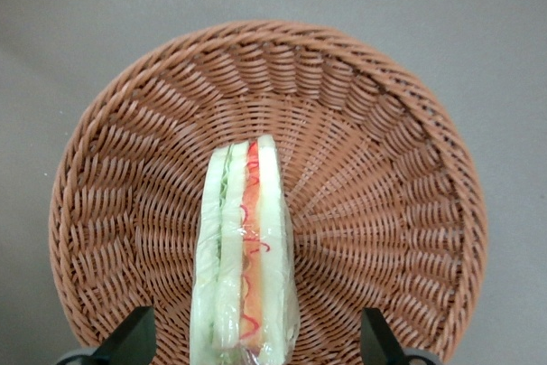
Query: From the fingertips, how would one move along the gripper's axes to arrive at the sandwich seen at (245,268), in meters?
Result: left: 0.009 metres; up: 0.015 metres; forward: 0.018 metres
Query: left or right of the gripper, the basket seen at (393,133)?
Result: right
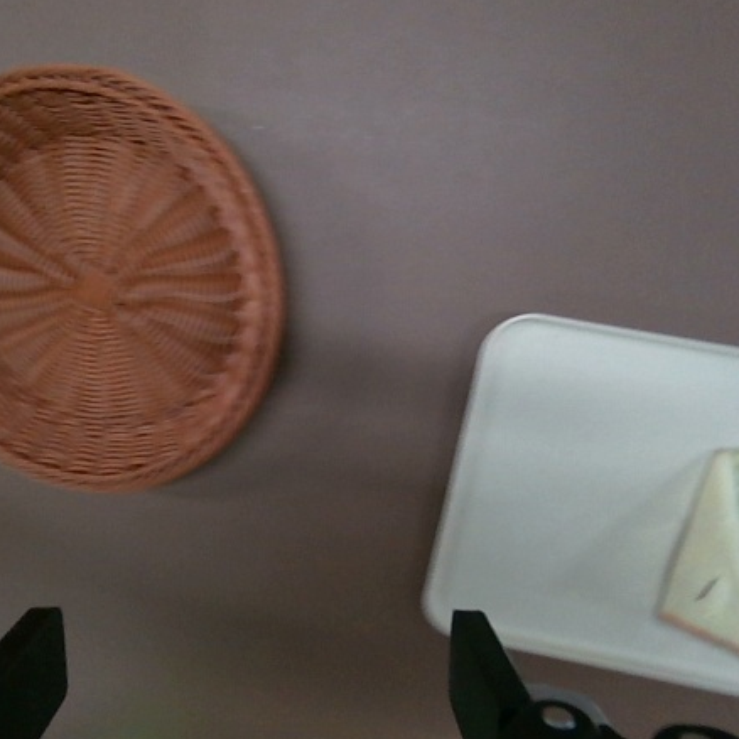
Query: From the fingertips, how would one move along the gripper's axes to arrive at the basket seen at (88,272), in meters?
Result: left: 0.154 metres; up: 0.097 metres; forward: 0.351 metres
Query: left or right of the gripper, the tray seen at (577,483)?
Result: right
